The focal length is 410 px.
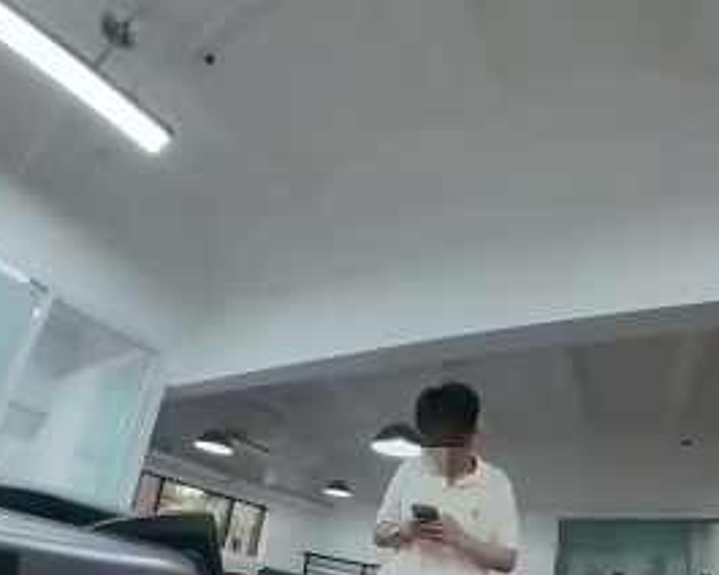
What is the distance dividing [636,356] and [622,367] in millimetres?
258

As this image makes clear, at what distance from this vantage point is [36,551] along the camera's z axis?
0.071 m

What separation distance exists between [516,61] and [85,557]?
120.90 inches

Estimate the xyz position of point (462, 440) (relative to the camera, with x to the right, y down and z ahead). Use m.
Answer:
(0.328, 0.463, 1.198)

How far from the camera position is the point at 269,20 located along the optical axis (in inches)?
98.20

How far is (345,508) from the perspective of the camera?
5746mm

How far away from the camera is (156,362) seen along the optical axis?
10.109 ft

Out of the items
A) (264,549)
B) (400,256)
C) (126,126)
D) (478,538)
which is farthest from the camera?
(264,549)

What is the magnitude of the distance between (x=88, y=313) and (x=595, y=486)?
674.3 centimetres

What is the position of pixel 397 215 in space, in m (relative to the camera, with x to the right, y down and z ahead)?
(0.253, -0.481, 2.802)

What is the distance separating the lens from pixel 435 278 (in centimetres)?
229.0

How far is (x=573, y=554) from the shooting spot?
5.103 metres

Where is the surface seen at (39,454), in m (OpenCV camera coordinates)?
(-2.333, 1.105, 2.290)

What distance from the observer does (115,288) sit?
3071 millimetres

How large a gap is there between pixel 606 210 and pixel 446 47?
1.406 metres

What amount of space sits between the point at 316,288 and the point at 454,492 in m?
1.837

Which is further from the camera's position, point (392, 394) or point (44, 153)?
point (392, 394)

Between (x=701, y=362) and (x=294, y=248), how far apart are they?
4458 millimetres

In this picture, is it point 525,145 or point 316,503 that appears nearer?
point 525,145

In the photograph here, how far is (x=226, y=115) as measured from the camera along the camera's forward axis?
3019 millimetres

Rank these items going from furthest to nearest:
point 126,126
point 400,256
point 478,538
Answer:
point 400,256 → point 126,126 → point 478,538

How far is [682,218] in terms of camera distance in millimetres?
1732

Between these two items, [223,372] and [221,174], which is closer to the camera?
[223,372]
